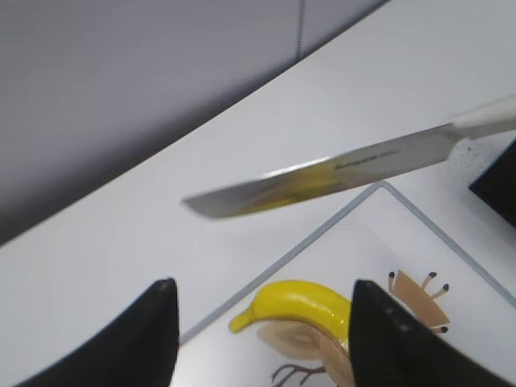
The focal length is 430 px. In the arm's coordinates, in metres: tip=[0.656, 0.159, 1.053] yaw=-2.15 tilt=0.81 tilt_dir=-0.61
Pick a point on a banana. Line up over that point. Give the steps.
Banana: pixel (307, 302)
Where the gripper would land: (247, 378)
Error right in the picture ≈ 0.049 m
Error up in the picture ≈ 0.057 m
Picture right, in the arm's axes = (cos(yaw), sin(yaw)) = (cos(-2.15), sin(-2.15)) = (-0.547, -0.837)
Picture up, in the arm's axes = (-sin(yaw), cos(yaw)) = (0.837, -0.547)
Move = error right · picture right + error up · picture up = 0.049 · (-0.547, -0.837) + 0.057 · (0.837, -0.547) = (0.021, -0.072) m
Target = tip + move = (0.656, 0.159) + (0.021, -0.072) = (0.677, 0.087) m
Length of the move = √(0.021² + (-0.072)²) = 0.075 m
Lined up before the move (within 0.02 m)? 0.075 ≥ 0.02, so no
